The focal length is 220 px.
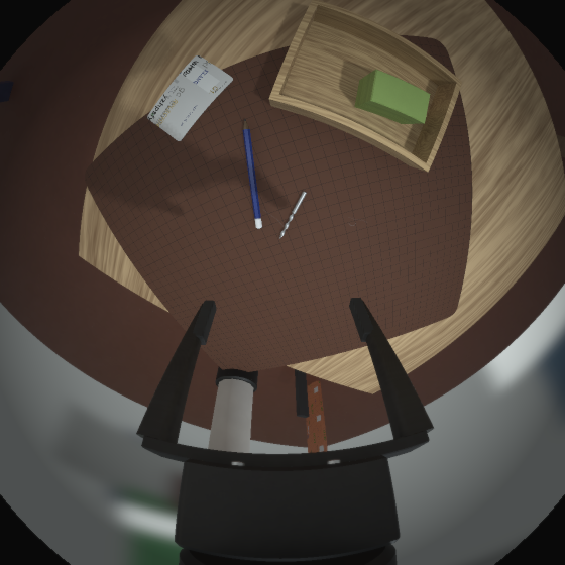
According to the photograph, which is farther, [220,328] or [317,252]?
[220,328]

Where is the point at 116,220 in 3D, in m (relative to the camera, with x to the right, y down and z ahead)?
(-0.219, -0.082, 0.224)

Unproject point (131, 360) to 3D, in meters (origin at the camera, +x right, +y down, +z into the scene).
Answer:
(-1.838, 0.953, 2.119)

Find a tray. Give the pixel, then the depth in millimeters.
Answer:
(341,72), 135 millimeters

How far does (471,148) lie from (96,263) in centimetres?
56.1

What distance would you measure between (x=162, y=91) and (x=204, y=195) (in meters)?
0.133

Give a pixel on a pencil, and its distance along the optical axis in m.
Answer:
(251, 175), 0.199 m

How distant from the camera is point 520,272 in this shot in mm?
272

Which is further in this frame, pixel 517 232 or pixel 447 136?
pixel 517 232

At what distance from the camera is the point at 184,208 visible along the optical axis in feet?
0.730

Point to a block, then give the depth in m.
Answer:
(391, 98), 0.117 m

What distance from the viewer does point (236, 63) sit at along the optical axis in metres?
0.132

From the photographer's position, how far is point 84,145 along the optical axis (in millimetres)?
792

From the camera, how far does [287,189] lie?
214 mm

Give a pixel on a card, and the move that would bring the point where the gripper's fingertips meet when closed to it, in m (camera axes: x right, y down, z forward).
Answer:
[189, 97], offset (-0.093, -0.199, 0.001)

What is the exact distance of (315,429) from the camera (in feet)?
5.943

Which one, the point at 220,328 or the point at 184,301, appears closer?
the point at 184,301

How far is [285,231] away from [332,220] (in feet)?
0.180

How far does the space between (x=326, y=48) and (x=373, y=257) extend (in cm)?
24.9

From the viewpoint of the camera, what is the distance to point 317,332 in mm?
343

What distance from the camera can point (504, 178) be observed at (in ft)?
0.574
